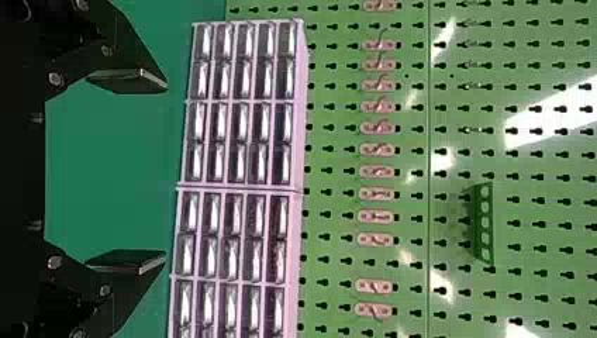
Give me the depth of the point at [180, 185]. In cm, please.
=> Close to 56.5 centimeters.
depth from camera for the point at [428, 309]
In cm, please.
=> Looks like 63.1 centimeters.
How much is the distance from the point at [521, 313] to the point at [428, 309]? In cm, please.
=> Around 18.1 centimeters.
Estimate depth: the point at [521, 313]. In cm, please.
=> 60.8 centimeters.
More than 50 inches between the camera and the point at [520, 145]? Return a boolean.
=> False
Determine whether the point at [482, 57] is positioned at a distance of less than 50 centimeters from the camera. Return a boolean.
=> False
